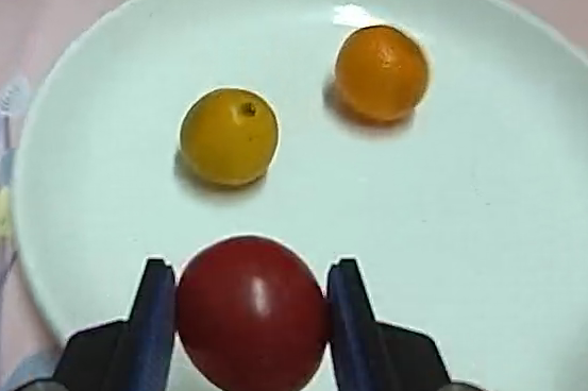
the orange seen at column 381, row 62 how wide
4.0 cm
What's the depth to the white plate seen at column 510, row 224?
24.5 cm
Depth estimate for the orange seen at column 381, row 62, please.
26.0 cm
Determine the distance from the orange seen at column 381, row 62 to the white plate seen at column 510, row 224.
8.5 cm
